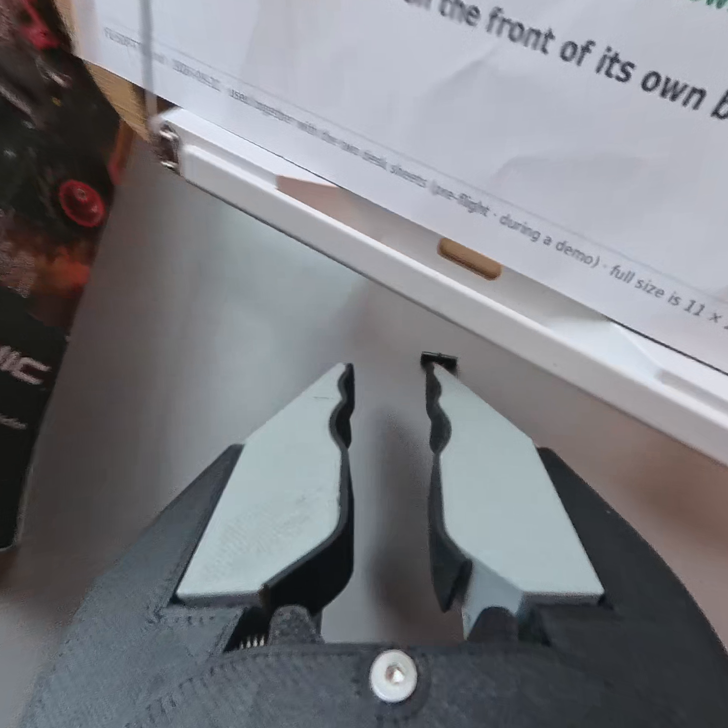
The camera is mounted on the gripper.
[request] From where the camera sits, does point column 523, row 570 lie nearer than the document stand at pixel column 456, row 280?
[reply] Yes
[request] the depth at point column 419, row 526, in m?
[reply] 0.149
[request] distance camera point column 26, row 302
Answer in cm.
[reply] 17.8
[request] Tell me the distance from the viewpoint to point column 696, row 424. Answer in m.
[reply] 0.077
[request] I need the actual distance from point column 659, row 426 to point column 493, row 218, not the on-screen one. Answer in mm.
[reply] 59
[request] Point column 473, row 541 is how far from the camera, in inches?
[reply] 2.6
